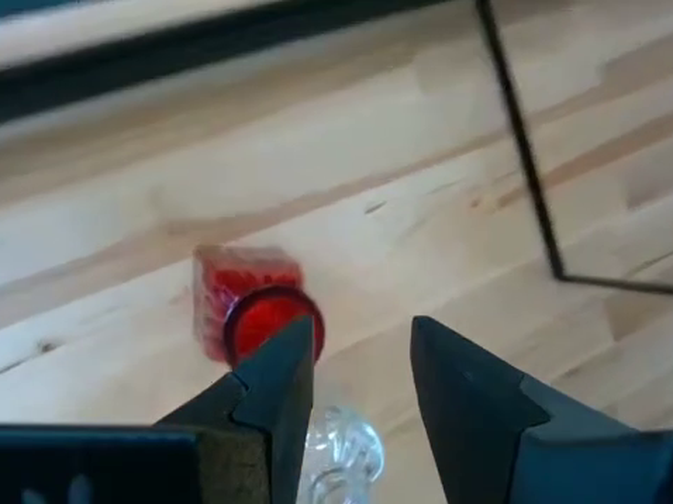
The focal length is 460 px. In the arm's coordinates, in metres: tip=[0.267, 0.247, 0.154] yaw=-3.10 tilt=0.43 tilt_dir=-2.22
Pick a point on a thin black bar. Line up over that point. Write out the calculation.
Thin black bar: at (525, 148)
Going straight down, the gripper lands at: (267, 285)
Gap right in the picture ≈ 0.182 m
Gap up in the picture ≈ 0.092 m
Picture right, in the arm's axes = (cos(yaw), sin(yaw)) = (cos(-3.10), sin(-3.10)) = (-0.999, -0.042)
Picture up, in the arm's axes = (-sin(yaw), cos(yaw)) = (0.042, -0.999)
Move = gap right · picture right + gap up · picture up = 0.182 · (-0.999, -0.042) + 0.092 · (0.042, -0.999) = (-0.178, -0.100) m
Goal = tip + move = (0.267, 0.247) + (-0.178, -0.100) = (0.089, 0.147) m
Distance to move = √((-0.178)² + (-0.100)²) = 0.204 m
Lined up already (within 0.02 m)? 0.204 ≥ 0.02, so no
